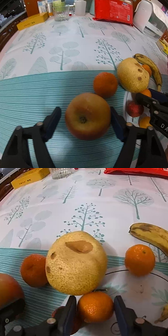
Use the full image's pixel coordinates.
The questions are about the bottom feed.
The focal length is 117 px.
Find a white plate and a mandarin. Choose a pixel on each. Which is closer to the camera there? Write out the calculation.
White plate: pixel (148, 295), depth ≈ 14.0 cm
Mandarin: pixel (95, 306), depth ≈ 10.7 cm
Comparison: 10.7 < 14.0
Closer: mandarin
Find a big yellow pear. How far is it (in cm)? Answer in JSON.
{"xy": [75, 262], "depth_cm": 9.8}
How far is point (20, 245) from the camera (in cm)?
19.7
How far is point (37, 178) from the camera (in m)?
0.341
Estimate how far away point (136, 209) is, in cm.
20.8
